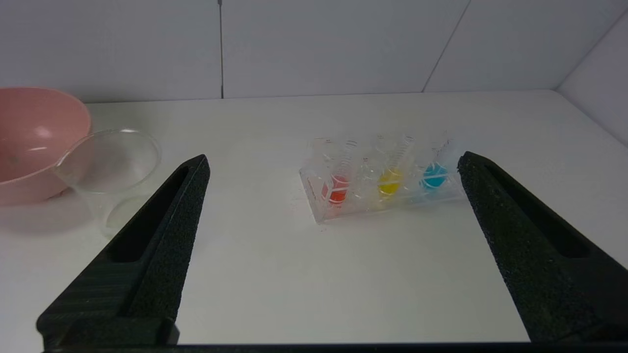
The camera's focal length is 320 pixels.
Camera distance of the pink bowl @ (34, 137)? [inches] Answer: Around 15.0 inches.
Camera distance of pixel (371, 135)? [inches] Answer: Around 21.0 inches.
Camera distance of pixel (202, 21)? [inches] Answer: Around 16.6 inches.
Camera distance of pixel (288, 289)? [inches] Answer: Around 13.6 inches.
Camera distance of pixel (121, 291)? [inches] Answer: Around 2.6 inches.
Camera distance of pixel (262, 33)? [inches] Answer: Around 18.0 inches.
